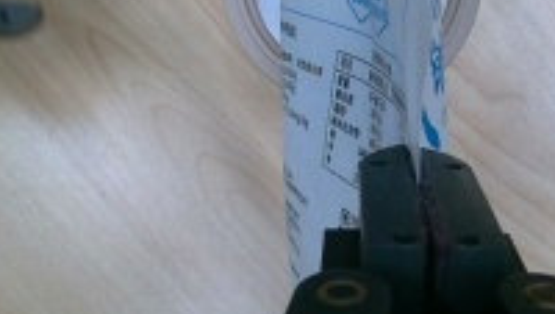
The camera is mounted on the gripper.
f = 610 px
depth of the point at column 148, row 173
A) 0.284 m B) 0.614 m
A
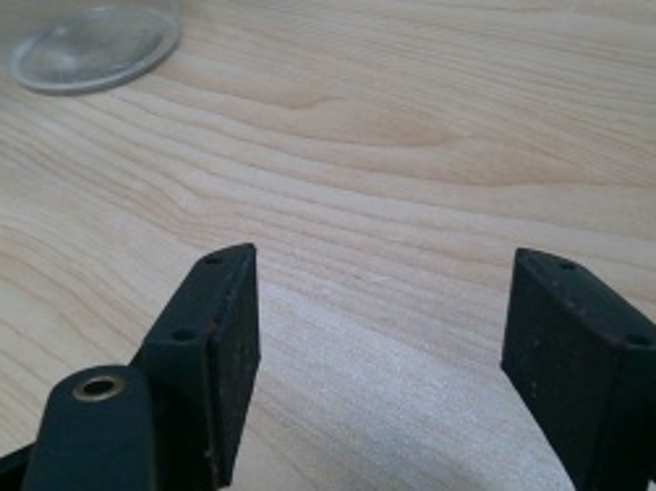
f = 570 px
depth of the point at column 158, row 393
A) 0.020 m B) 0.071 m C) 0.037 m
B
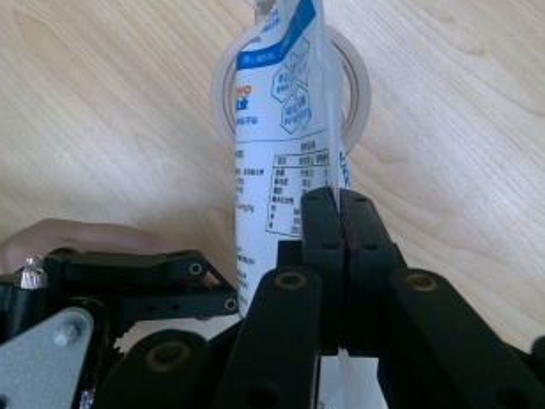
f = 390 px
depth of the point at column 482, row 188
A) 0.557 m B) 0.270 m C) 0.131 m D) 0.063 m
B
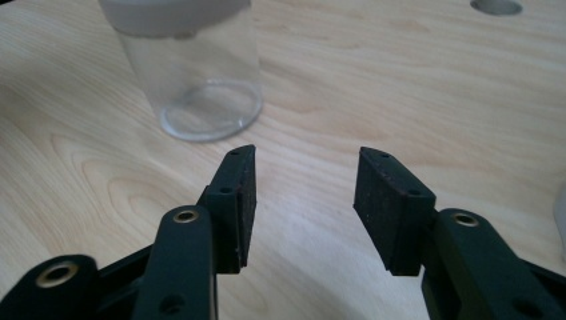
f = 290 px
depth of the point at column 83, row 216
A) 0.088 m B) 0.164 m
B
